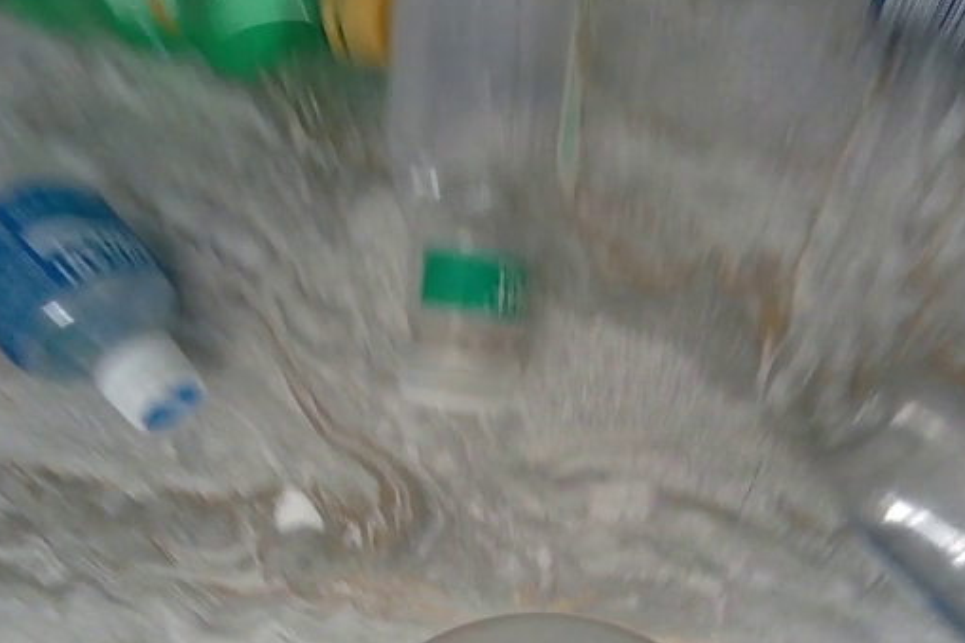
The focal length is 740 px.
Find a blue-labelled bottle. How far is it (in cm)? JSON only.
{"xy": [42, 260], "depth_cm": 25.1}
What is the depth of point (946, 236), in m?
0.24
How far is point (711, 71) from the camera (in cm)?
25.1
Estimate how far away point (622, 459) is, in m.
0.27
